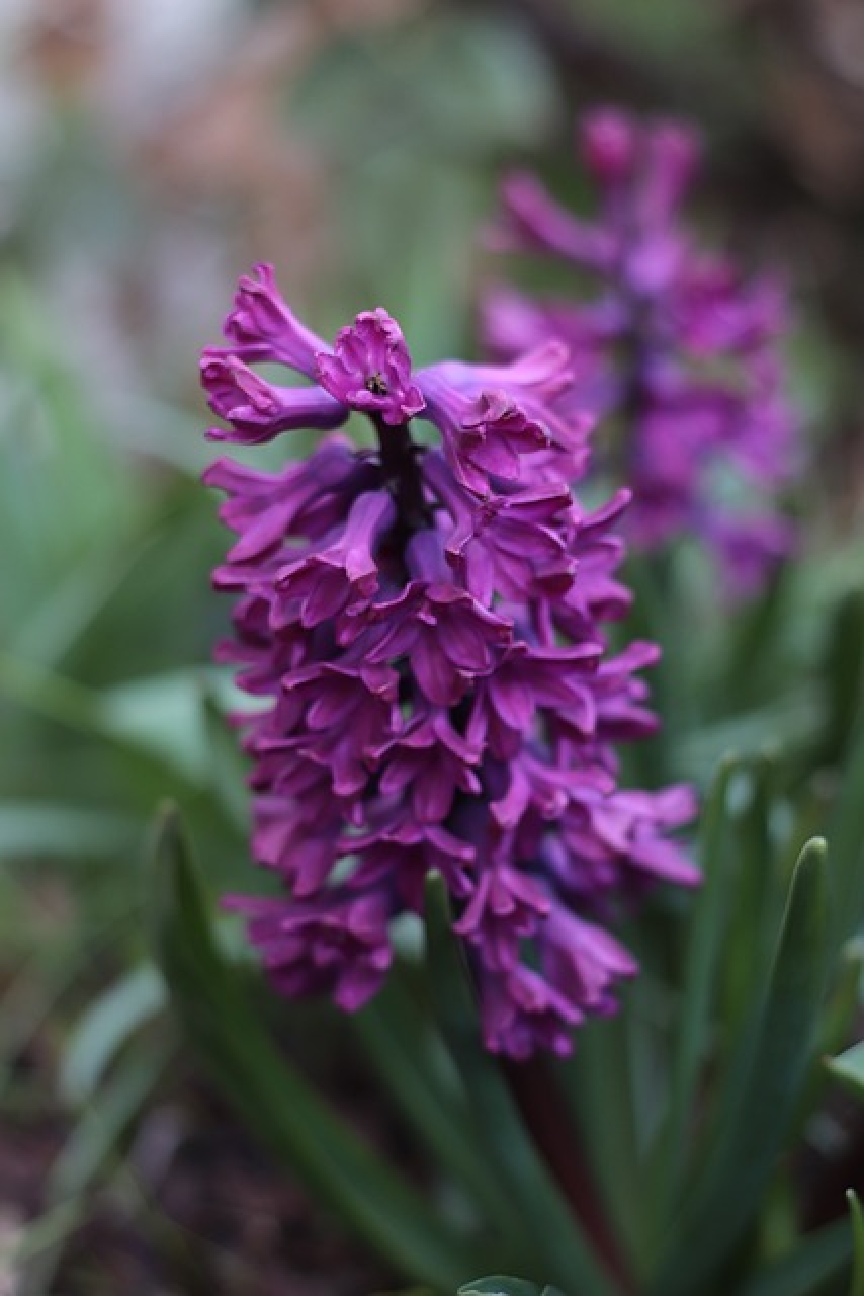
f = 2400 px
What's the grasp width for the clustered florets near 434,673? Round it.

6 cm

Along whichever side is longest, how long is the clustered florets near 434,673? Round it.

12 cm

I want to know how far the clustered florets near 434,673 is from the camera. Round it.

35 cm

